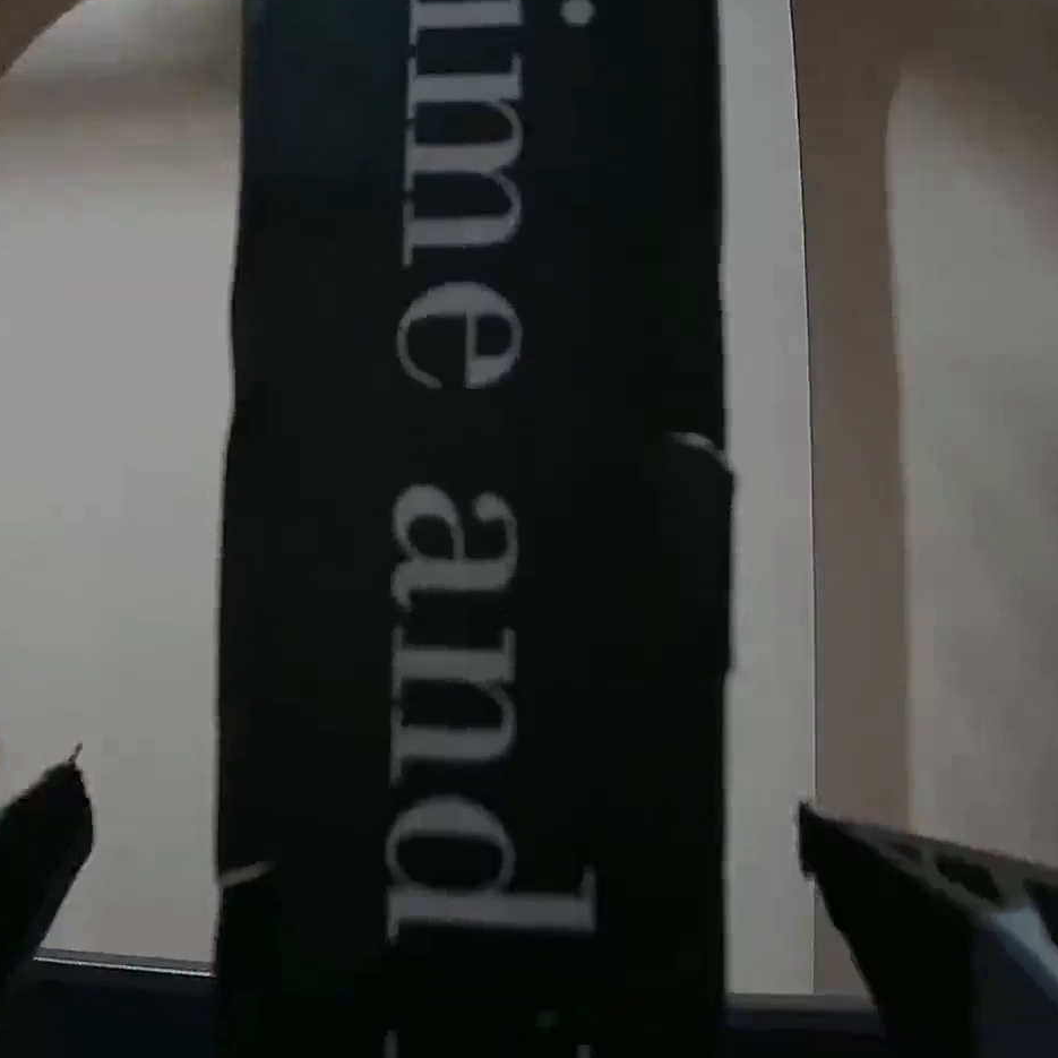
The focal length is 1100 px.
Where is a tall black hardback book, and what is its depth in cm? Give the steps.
Position in the image: (478, 497)
Edge pixels: (221, 588), (727, 598)
Size in pixels = sqrt((727 - 221)^2 + (598 - 588)^2) = 506 px
Real size ≈ 4.1 cm
Depth = focal length * real size / size in pixels = 1100 * 4.1 / 506 = 8.9 cm
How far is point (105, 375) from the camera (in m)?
1.632
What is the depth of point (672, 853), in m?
0.085
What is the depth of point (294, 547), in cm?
9.1
